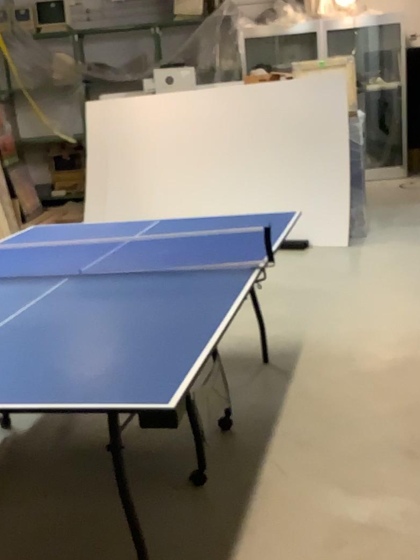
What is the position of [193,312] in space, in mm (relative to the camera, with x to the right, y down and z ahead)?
(-50, 98, 2641)

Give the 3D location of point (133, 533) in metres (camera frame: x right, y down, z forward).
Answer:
(-0.22, 0.72, 2.43)

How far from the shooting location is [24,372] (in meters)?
2.25

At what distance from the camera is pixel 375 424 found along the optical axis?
3599 millimetres

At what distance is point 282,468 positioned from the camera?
325cm

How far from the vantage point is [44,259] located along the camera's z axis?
338 cm

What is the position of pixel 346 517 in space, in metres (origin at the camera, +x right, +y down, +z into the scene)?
(0.46, 0.79, 2.86)

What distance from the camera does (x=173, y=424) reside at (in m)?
3.53

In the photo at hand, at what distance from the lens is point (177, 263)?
3237 millimetres

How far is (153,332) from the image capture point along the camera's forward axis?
2489mm

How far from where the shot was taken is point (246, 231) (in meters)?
3.42

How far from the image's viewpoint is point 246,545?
2.74m
